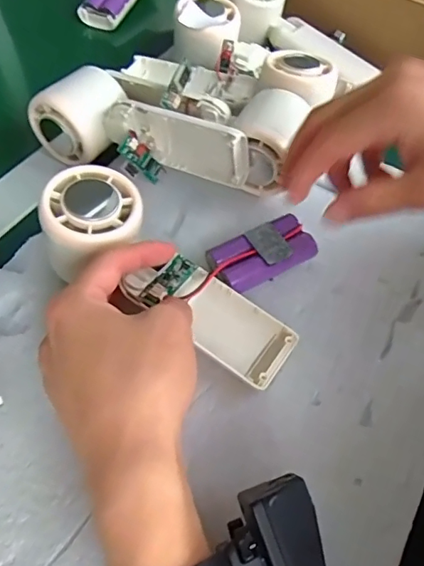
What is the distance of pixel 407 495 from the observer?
0.811 feet

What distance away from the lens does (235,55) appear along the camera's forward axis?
421 millimetres

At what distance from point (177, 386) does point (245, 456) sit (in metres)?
0.076

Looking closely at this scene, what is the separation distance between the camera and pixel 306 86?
344mm

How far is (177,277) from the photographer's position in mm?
291

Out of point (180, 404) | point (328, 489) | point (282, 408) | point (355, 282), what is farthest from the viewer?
point (355, 282)

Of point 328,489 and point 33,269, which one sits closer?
point 328,489

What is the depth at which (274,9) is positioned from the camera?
44.0 cm

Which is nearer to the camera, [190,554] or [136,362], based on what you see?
[190,554]

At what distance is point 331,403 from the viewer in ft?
0.897

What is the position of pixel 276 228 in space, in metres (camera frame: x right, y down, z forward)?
(0.043, -0.035, 0.320)

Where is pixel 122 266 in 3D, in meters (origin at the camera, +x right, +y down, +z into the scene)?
(-0.046, -0.009, 0.259)

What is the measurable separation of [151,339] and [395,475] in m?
0.148

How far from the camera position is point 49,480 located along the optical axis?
0.810ft

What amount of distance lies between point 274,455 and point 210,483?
3.7 centimetres

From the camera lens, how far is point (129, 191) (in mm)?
290

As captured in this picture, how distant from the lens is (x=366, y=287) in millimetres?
317

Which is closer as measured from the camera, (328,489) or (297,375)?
(328,489)

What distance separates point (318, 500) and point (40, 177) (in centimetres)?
29.7

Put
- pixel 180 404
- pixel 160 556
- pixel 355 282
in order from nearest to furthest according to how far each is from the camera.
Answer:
pixel 160 556
pixel 180 404
pixel 355 282

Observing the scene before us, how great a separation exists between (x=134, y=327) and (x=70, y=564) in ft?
0.368

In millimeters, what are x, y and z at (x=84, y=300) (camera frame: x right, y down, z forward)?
(-59, 8, 231)

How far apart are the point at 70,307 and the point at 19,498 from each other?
98 millimetres
